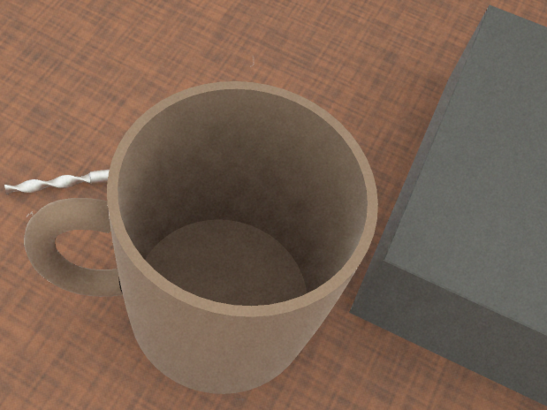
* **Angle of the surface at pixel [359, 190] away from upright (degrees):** 0
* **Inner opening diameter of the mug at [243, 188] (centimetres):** 7.3
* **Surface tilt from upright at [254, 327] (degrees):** 0
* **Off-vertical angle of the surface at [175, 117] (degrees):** 0
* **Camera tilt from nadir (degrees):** 31
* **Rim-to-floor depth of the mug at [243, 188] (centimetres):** 8.3
